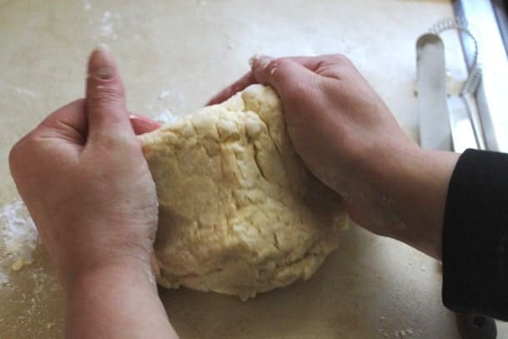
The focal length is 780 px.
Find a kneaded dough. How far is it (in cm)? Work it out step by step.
Location: (238, 200)
Edge pixels: (198, 112), (276, 286)
Span in the image = √((276 - 198)² + (286 - 112)²) = 191 px
Physical span ≈ 11.5 cm
Depth = focal length · physical span / span in the image = 780 · 11.5 / 191 = 47.0 cm
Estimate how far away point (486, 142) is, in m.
0.59
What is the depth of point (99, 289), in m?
0.43
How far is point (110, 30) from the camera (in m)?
0.65
